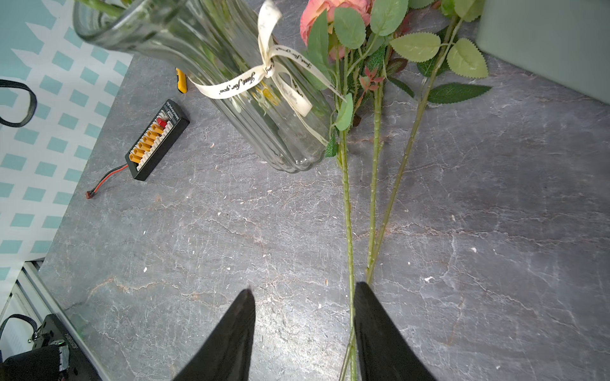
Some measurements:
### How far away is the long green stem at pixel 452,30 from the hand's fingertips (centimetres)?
Approximately 30.6 cm

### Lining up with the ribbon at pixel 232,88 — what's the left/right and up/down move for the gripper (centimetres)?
Left 5.0 cm; up 7.7 cm

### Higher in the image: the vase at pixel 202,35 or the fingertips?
The vase at pixel 202,35

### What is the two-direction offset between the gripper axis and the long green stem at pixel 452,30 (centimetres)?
Right 16.8 cm; up 12.5 cm

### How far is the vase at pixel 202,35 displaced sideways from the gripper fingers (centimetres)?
Left 5.6 cm

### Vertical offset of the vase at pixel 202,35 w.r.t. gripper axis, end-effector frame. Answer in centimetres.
Up 10.4 cm

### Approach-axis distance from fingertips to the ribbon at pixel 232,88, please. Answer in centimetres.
Approximately 10.2 cm

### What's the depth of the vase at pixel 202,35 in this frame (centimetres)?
Approximately 11.9 cm

